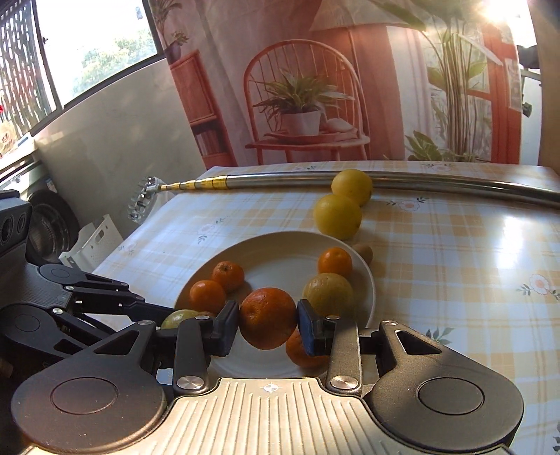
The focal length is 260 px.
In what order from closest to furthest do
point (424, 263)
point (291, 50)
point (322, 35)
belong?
point (424, 263)
point (322, 35)
point (291, 50)

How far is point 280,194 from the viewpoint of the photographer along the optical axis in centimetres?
47.4

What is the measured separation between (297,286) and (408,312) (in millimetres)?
121

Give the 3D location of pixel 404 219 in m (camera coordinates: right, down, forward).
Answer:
(0.187, -0.034, 0.327)

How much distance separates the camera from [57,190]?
121.6cm

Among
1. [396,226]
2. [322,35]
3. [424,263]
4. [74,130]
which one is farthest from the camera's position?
[74,130]

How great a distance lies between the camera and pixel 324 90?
28.18 inches

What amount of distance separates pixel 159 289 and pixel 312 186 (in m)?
0.309

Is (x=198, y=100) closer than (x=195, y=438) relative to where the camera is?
No

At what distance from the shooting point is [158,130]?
124.1 centimetres

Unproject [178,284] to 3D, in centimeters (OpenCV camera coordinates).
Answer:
(-12.5, 5.5, 34.7)

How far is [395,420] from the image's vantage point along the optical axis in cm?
4.2

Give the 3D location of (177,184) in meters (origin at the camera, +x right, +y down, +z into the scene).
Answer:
(-0.239, -0.158, 0.649)

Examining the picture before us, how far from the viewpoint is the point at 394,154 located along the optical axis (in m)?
0.744

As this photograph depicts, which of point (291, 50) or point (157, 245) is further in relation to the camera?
point (291, 50)

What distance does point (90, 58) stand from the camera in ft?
3.398

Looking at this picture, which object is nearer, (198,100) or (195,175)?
(198,100)

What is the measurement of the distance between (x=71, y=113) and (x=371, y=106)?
1496 mm

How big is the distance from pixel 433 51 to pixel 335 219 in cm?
63.6

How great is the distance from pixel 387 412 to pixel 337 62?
84.7 cm

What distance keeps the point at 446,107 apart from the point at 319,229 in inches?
24.44

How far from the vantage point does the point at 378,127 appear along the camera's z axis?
28.10 inches

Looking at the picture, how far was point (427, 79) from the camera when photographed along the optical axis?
526mm
